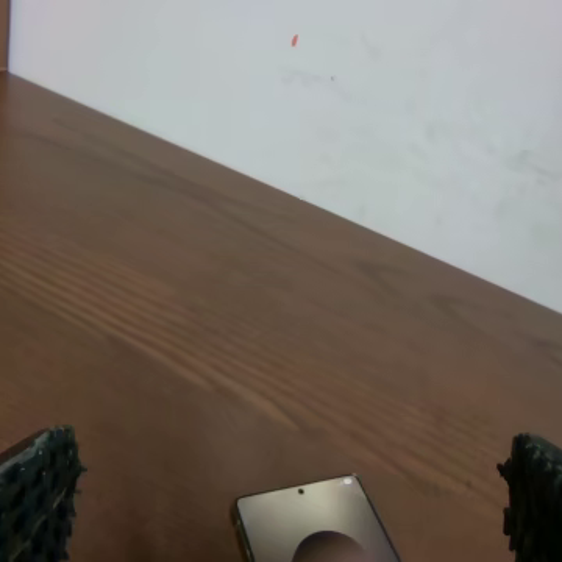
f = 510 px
Question: move needed by the fingertips to reach the phone at (311, 522), gripper frame
1) right: 5 mm, then down: 150 mm, then forward: 106 mm
2) right: 5 mm, then up: 150 mm, then forward: 106 mm
Answer: 1)

